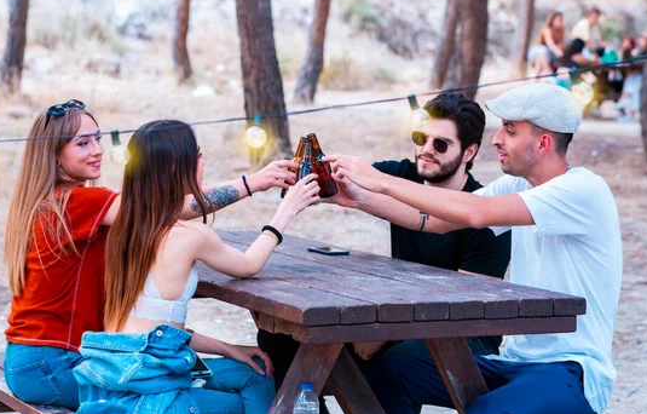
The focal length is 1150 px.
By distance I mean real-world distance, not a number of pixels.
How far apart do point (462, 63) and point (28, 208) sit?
10.1 metres

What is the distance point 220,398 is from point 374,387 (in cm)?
69

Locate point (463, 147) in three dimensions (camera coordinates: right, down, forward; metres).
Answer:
(0.56, -0.24, 4.56)

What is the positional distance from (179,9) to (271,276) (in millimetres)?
16133

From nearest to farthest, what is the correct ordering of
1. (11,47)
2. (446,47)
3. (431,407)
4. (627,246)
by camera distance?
(431,407)
(627,246)
(11,47)
(446,47)

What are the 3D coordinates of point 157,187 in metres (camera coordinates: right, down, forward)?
(-0.53, -0.06, 3.64)

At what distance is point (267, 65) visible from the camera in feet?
36.4

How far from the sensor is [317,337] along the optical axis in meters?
3.23

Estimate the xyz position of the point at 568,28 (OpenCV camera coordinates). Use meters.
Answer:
(7.41, -5.39, 34.78)

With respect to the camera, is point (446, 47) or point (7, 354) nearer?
point (7, 354)

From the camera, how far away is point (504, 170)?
13.4 ft

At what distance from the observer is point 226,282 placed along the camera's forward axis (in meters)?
3.77

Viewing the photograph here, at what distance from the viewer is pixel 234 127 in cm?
1354

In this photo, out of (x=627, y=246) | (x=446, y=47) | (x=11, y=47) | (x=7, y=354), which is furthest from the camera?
(x=446, y=47)

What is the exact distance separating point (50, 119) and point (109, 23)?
2226 centimetres

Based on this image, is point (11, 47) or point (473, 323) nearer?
point (473, 323)

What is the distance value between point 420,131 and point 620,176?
27.9 ft

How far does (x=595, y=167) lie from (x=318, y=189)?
971cm

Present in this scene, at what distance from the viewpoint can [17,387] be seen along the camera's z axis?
399 cm

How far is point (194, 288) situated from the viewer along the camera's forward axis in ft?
12.1

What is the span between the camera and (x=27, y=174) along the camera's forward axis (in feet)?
13.3

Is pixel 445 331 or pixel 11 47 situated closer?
pixel 445 331

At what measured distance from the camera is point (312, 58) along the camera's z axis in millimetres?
18136
